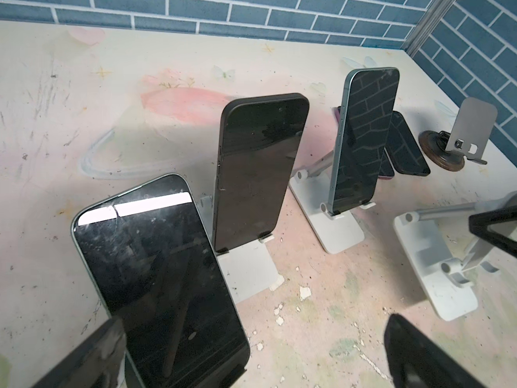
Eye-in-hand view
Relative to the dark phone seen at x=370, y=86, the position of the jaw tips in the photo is lower.
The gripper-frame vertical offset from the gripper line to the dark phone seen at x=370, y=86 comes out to 4.4 centimetres up.
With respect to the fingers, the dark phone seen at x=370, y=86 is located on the right.
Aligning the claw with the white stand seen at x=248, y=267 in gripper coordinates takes 0.2 centimetres to the left and 12.5 centimetres down.
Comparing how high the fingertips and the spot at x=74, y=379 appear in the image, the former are higher.
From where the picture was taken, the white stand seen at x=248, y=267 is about 28.7 centimetres away.
